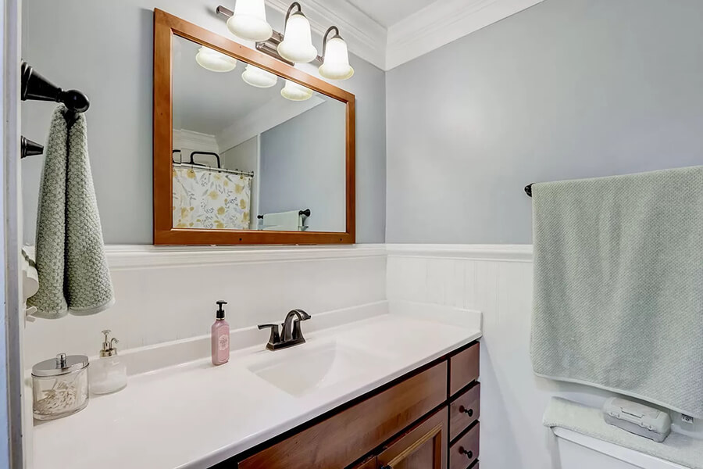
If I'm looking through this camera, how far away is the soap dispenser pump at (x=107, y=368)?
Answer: I'd estimate 0.885 metres.
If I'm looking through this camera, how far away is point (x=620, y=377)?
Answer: I'd estimate 1.074 metres.
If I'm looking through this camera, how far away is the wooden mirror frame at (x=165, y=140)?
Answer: I'd estimate 1.036 metres.
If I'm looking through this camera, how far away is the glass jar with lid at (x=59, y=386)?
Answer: I'd estimate 0.787 metres.
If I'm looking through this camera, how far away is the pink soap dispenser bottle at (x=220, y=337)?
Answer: I'd estimate 1.050 metres.
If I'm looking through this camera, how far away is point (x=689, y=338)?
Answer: I'd estimate 0.975 metres.
